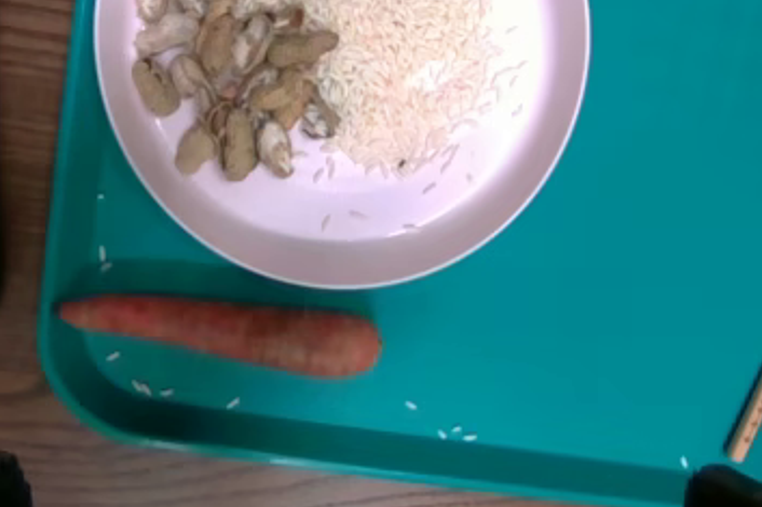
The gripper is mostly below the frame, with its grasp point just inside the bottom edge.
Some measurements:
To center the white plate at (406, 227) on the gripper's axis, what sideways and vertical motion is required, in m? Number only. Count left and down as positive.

(-0.020, 0.052)

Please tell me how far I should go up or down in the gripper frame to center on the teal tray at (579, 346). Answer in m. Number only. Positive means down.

0.109

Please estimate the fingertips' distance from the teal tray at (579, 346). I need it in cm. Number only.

24.5

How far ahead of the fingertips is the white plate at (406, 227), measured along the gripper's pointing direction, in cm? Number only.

19.7

